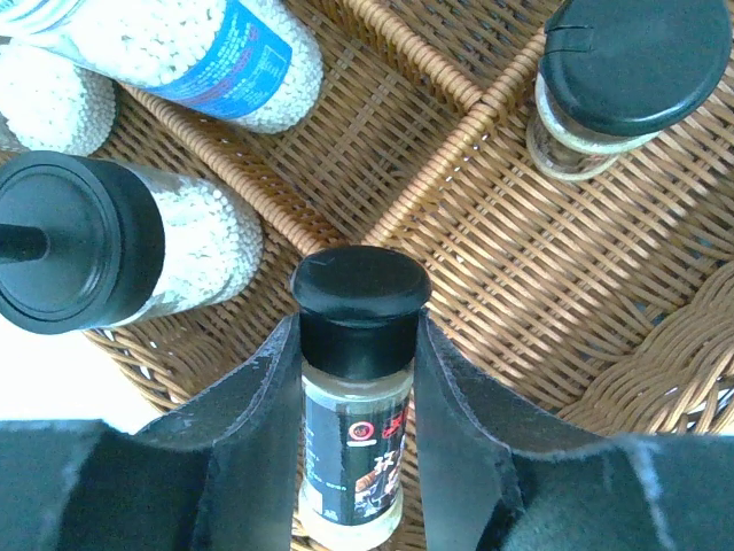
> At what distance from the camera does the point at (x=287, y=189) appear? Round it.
around 24 cm
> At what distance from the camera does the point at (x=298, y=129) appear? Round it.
around 25 cm
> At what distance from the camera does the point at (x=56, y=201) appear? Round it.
around 16 cm
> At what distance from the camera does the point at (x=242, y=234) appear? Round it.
around 24 cm
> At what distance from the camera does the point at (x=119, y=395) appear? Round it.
around 30 cm
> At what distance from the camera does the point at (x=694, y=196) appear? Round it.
around 21 cm
